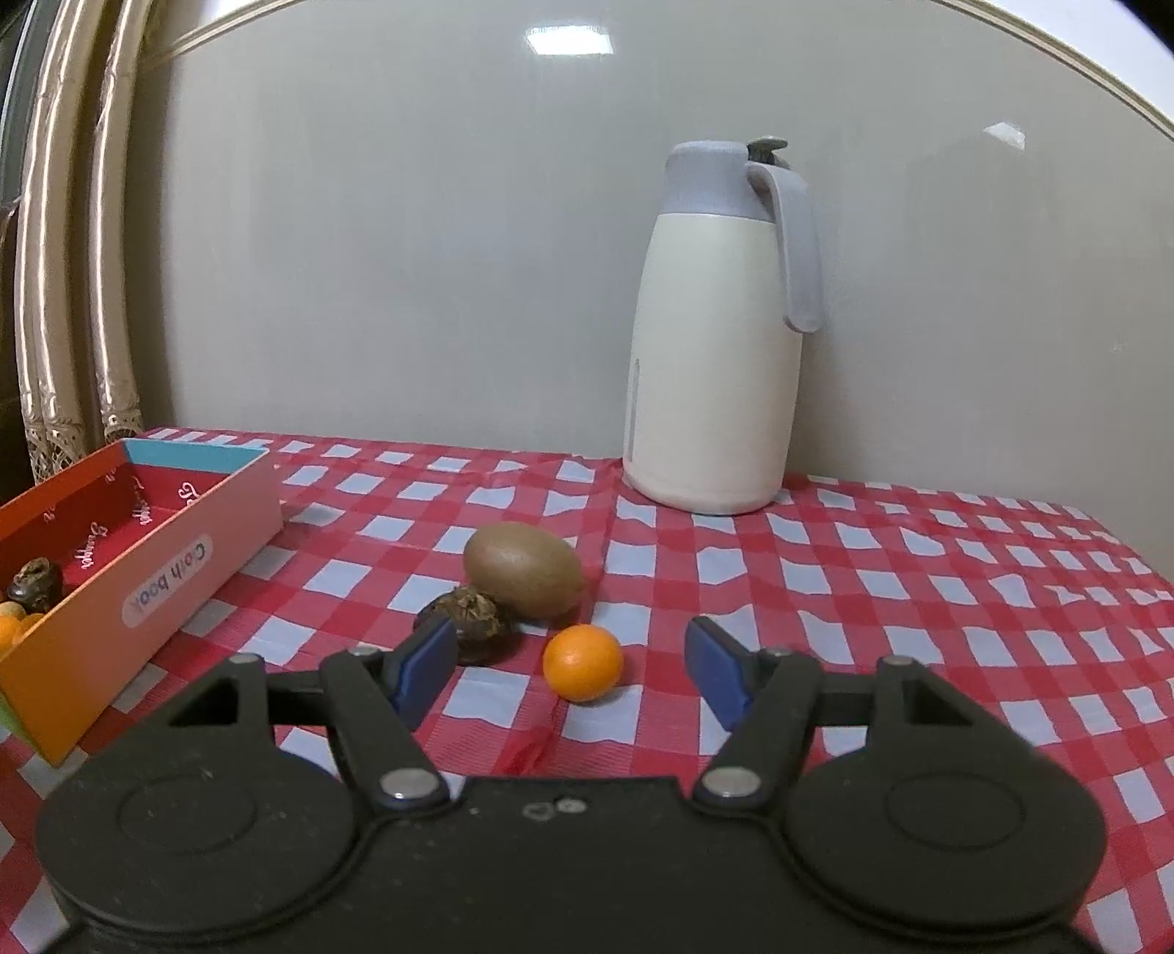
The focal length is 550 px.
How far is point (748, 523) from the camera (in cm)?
37.0
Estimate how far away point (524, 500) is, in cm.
39.5
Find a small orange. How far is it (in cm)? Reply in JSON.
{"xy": [584, 661], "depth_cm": 20.8}
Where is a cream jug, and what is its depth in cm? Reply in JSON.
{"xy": [716, 346], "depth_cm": 34.1}
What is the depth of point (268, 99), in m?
0.423
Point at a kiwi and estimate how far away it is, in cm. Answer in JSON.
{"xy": [523, 569], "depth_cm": 24.7}
